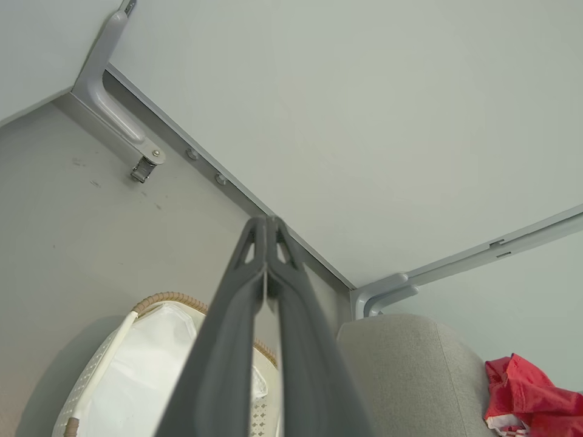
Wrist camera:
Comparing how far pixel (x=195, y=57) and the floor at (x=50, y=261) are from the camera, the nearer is the floor at (x=50, y=261).
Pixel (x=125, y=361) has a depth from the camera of 0.382 metres.
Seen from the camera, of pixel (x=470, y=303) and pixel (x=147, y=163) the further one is pixel (x=470, y=303).
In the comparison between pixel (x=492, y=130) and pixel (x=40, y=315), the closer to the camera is pixel (x=40, y=315).
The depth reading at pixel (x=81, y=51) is 0.415 metres.
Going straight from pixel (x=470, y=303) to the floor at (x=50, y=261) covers 1.097 metres.
